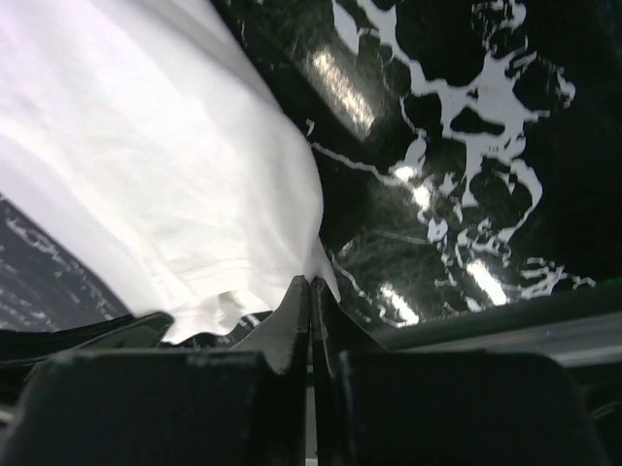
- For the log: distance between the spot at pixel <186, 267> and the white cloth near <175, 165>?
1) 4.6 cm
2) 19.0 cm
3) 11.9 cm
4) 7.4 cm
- 4) 7.4 cm
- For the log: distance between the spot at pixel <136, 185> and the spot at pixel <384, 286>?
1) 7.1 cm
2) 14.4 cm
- 2) 14.4 cm
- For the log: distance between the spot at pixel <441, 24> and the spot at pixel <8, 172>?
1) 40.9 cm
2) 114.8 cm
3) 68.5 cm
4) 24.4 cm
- 4) 24.4 cm
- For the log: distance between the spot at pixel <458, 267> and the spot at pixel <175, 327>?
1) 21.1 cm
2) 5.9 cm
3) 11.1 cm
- 1) 21.1 cm
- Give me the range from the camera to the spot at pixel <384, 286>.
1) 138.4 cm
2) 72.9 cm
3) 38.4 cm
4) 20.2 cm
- 4) 20.2 cm
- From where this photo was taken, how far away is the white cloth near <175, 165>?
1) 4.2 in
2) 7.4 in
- 2) 7.4 in
